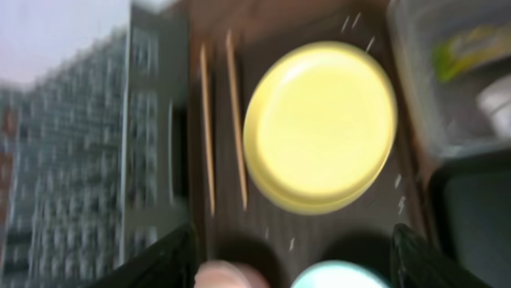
<question>Is the black tray near (507, 195) further left than the gripper is?</question>
<answer>no</answer>
<question>Does the TCP fall short of the black tray near (507, 195) after 5.6 centimetres along its heading?</question>
<answer>yes</answer>
